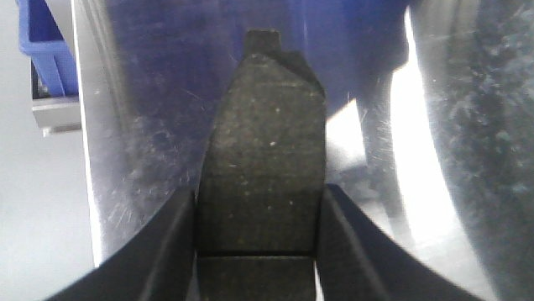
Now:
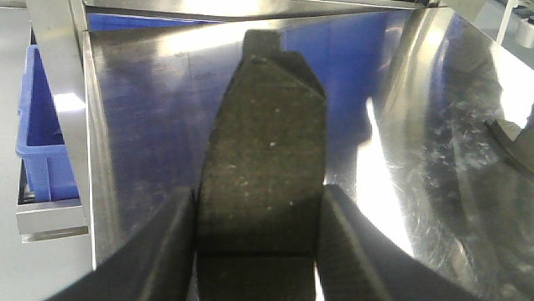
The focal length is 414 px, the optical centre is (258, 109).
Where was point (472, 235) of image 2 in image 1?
[519, 185]
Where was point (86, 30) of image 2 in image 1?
out of view
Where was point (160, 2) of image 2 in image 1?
out of view
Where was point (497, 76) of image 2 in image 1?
out of view
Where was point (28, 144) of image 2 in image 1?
[31, 40]
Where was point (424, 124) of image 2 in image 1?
[477, 41]
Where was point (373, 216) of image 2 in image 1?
[406, 161]
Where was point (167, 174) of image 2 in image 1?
[170, 108]
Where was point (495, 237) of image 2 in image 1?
out of view
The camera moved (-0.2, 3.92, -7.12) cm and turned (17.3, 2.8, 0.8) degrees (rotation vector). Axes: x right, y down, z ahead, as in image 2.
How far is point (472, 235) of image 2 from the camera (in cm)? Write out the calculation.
Match in image 1: (519, 185)
Lens distortion: small
Corrected for the turn = (519, 185) rotated by (-17.3, -2.8, -0.8) degrees = (519, 318)
Shift in y = 318 - 235 = 83 px
Pixels from centre = 318 - 109 = 209 px
Depth = (focal length · move down - pixels from centre · move ahead) / shift = (414 · 3.92 - 209 · (-7.12)) / 83 = (1622.88 - (-1488.08)) / 83 = 3110.96 / 83 = 37.5 cm
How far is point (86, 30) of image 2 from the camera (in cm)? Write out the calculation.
Match in image 1: out of view, so can't triangulate
Estimated depth ≈ 55.6 cm
